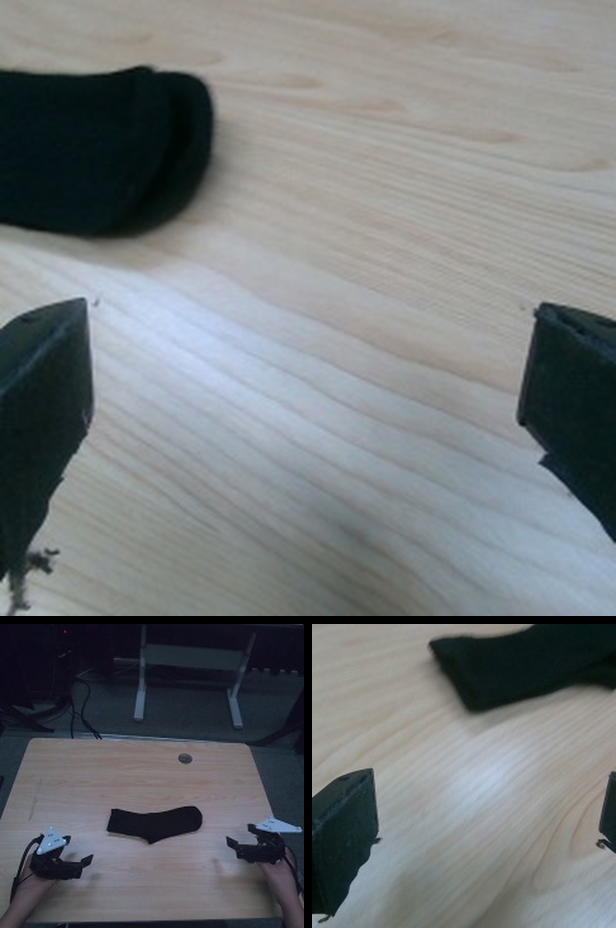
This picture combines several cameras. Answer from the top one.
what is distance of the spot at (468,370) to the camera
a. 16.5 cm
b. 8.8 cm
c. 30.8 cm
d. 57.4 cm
a
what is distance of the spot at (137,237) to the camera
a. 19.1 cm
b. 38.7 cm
a
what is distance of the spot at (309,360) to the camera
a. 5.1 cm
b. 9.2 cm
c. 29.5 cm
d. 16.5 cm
d
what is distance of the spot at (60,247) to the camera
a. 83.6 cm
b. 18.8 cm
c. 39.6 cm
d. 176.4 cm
b
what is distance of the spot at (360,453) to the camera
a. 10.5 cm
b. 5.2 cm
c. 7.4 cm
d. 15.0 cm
d
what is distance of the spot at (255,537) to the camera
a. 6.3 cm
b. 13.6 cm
b
